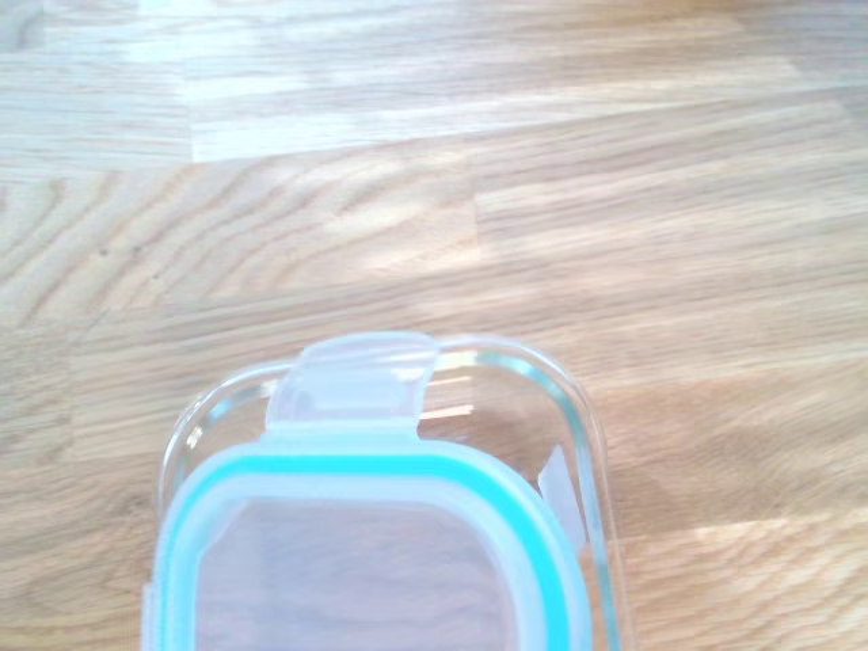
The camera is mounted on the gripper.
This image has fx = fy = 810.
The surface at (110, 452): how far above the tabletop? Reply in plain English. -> Its height is 0.0cm.
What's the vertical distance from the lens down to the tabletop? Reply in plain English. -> It's 29.3cm up.
